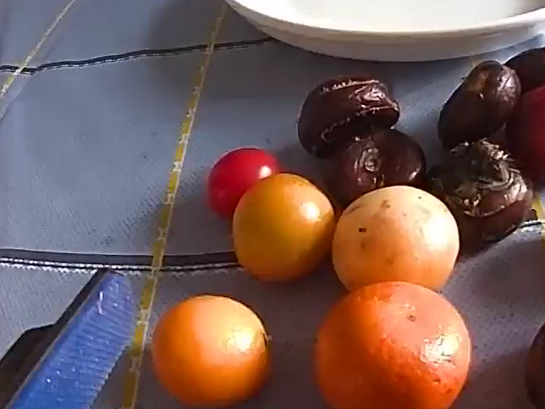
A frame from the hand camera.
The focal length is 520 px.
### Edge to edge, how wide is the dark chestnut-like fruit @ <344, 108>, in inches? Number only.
1.0

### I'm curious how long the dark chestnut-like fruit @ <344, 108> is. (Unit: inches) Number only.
1.7

